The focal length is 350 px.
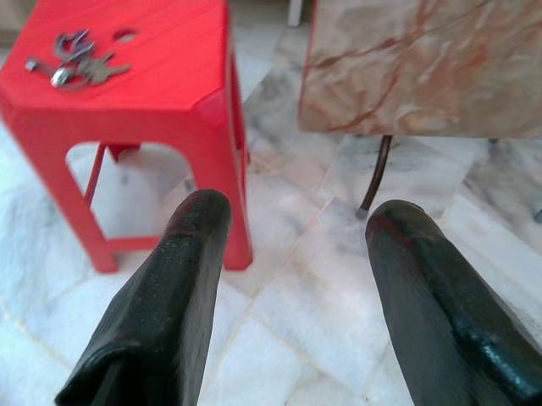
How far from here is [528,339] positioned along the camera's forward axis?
0.056m

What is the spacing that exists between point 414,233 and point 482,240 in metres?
0.916

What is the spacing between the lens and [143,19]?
0.499 m

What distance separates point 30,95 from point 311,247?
607mm

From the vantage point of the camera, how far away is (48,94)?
408 millimetres

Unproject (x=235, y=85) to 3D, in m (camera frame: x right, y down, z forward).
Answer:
(-0.075, -0.241, 0.694)

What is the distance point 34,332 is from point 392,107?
2.745 feet

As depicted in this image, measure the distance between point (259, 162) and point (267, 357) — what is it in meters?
0.488

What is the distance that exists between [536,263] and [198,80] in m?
0.896

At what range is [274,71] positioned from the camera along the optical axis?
3.632 ft

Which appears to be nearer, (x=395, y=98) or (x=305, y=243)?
(x=395, y=98)

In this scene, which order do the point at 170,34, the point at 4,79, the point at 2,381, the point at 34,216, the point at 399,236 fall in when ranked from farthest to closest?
1. the point at 34,216
2. the point at 2,381
3. the point at 170,34
4. the point at 4,79
5. the point at 399,236

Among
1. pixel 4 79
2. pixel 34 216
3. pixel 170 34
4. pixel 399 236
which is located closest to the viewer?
pixel 399 236

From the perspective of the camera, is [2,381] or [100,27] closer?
[100,27]

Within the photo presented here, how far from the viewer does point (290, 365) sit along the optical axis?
67.9 cm

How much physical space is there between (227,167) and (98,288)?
45.3 cm

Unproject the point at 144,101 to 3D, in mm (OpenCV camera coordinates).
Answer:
(-155, -124, 409)

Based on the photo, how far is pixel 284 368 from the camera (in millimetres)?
675

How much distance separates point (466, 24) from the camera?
0.499 m

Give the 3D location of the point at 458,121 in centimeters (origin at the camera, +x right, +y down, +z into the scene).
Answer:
(36.7, -16.3, 66.4)

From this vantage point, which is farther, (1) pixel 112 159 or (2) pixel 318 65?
(1) pixel 112 159

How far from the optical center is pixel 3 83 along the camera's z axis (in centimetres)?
41.5

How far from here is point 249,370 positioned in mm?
670
